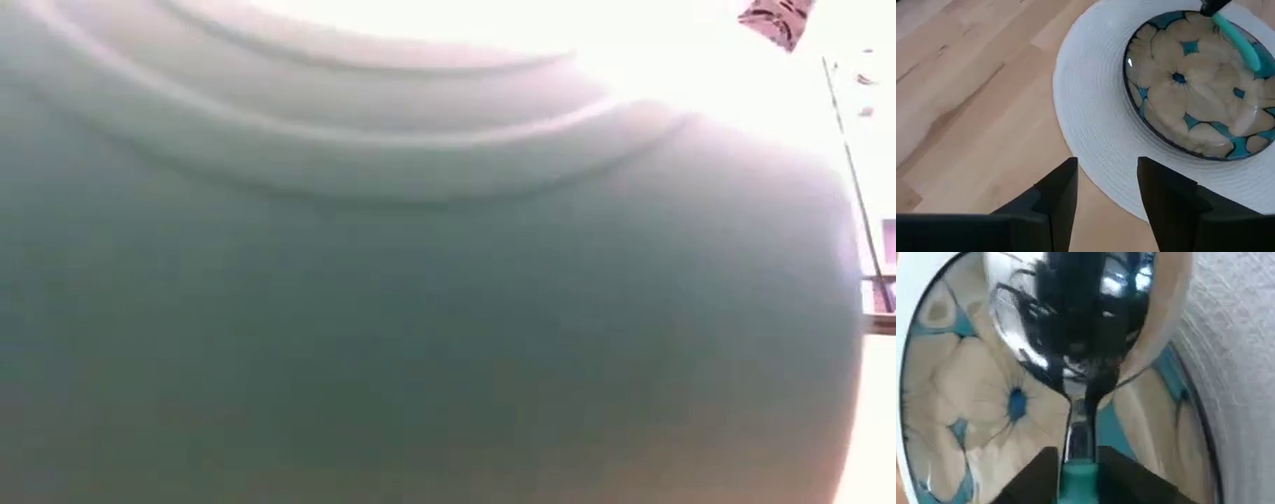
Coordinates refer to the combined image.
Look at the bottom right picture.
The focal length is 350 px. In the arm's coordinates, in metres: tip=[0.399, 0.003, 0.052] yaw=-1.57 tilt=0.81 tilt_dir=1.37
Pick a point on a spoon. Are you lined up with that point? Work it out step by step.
Spoon: at (1075, 487)
Spot straight below the gripper: (1139, 434)
Error right in the image ≈ 0.011 m (measured parallel to the ground, though from here the point appears left of the landing spot)
Error up in the image ≈ -0.001 m
Image right, in the arm's axes = (cos(yaw), sin(yaw)) = (cos(-1.57), sin(-1.57)) = (0.001, -1.000)
Image up, in the arm's axes = (-sin(yaw), cos(yaw)) = (1.000, 0.001)
Move = error right * image right + error up * image up = 0.011 * (0.001, -1.000) + (-0.001) * (1.000, 0.001) = (-0.001, -0.011) m
Target = tip + move = (0.399, 0.003) + (-0.001, -0.011) = (0.398, -0.008) m
Length of the move = sqrt((-0.001)^2 + (-0.011)^2) = 0.011 m
Lined up (within 0.02 m)? 0.011 < 0.02, so yes
